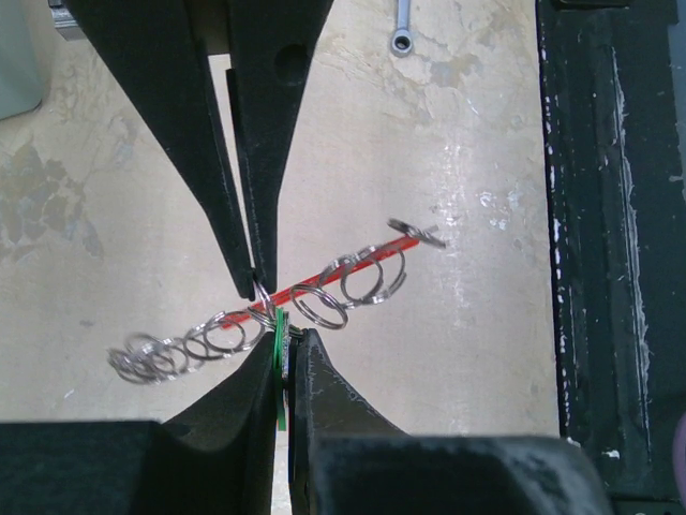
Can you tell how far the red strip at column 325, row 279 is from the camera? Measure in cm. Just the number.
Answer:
36.9
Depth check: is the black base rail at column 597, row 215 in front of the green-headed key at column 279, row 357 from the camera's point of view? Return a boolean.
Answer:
False
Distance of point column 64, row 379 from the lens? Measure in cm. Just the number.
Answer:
33.9
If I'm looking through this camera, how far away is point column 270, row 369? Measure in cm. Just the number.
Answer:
10.5
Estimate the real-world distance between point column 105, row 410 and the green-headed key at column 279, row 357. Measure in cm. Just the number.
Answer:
29.3
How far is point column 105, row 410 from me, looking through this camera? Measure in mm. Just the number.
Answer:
338
